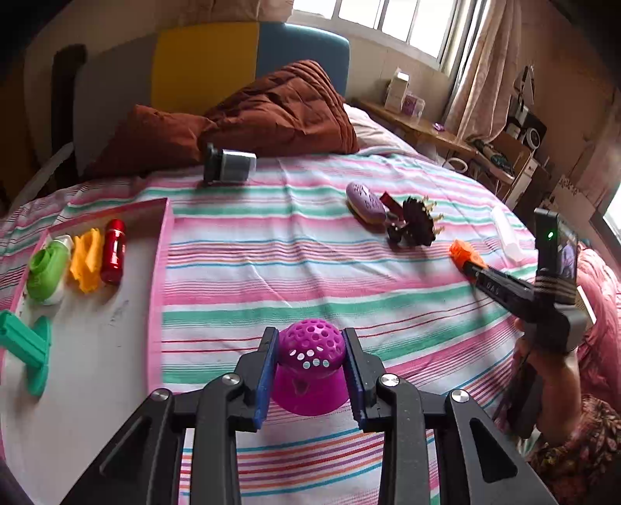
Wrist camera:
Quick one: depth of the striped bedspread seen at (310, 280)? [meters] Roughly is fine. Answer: 0.21
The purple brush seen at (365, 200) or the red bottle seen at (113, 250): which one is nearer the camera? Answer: red bottle
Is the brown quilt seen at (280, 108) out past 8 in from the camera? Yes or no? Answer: yes
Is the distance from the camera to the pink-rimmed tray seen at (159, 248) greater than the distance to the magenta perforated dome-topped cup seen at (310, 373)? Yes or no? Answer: yes
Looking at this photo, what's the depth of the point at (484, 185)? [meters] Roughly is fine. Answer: 1.48
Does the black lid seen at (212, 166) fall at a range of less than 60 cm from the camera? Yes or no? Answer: yes
